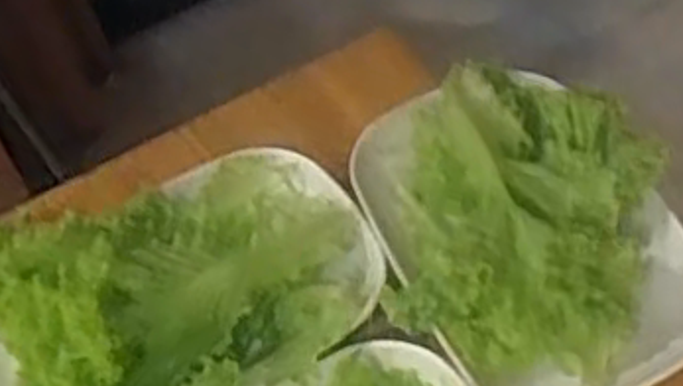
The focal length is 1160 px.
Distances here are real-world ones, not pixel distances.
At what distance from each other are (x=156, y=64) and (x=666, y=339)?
1196mm

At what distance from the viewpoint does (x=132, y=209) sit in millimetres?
641

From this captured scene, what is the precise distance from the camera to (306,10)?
168.2 centimetres

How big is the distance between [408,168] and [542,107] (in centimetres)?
8.3

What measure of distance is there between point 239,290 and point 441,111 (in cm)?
15.2

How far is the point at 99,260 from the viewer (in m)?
0.57

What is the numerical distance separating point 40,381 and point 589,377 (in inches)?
10.63

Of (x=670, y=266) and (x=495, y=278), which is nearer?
(x=495, y=278)

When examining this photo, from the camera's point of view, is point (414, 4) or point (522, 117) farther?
point (414, 4)

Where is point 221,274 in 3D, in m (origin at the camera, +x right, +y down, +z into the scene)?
(-0.059, 0.041, 0.586)

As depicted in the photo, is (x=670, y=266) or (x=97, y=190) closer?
(x=670, y=266)

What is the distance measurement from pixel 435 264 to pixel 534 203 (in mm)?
79

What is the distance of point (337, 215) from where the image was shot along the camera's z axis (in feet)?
2.06

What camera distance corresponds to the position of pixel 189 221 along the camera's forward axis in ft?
2.13

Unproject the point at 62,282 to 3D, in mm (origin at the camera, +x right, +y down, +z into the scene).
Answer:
(-131, 43, 569)

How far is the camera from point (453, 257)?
0.55m

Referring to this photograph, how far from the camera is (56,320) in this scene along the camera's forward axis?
1.887 ft

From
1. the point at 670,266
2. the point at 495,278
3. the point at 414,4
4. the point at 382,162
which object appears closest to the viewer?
the point at 495,278

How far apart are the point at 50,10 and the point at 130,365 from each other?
100.8cm

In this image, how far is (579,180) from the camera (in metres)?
0.61

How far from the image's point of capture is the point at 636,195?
61.3 cm

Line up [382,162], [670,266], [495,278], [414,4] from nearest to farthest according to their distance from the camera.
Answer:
[495,278] → [670,266] → [382,162] → [414,4]

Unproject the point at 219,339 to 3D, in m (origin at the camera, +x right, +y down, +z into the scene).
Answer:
(-0.060, 0.073, 0.582)
